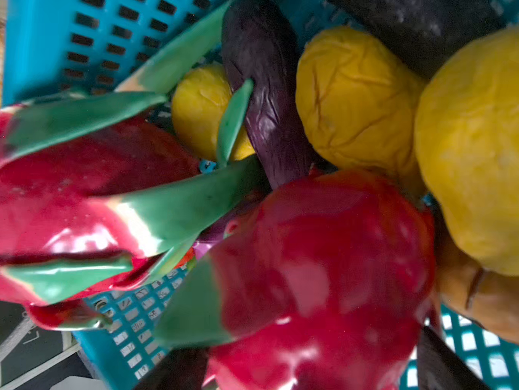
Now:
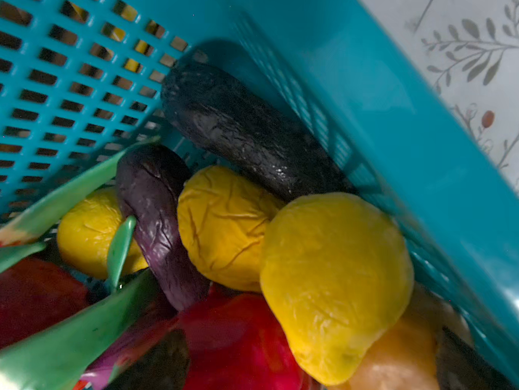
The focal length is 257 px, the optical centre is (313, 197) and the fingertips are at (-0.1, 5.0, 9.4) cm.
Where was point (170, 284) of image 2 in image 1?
[274, 166]
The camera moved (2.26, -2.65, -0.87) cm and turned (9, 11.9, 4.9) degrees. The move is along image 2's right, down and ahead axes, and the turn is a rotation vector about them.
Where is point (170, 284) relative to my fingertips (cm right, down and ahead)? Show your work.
In image 1: (274, 166)
Lens distortion: small, but non-square pixels can throw off triangulation
Depth by eye ~ 13.1 cm
Right of the camera ~ -7.3 cm
Down from the camera ~ 4.1 cm
From the fingertips = (right, down, depth) - fingertips = (-7.3, 4.1, 13.1) - (-0.1, 5.0, 9.4) = (-7.2, -0.9, 3.7) cm
Between the fingers? no
